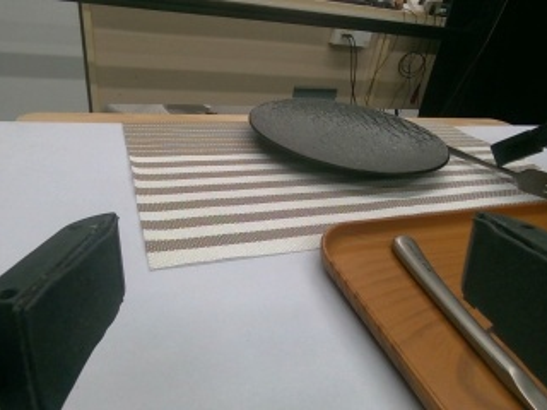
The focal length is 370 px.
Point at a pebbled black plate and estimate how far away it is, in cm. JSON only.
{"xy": [346, 135], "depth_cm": 41.7}
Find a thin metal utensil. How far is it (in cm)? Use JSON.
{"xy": [506, 369], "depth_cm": 16.6}
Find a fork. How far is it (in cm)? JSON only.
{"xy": [537, 183], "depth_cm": 36.2}
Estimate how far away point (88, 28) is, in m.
1.194
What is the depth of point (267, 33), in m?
1.421
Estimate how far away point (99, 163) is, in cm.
30.8
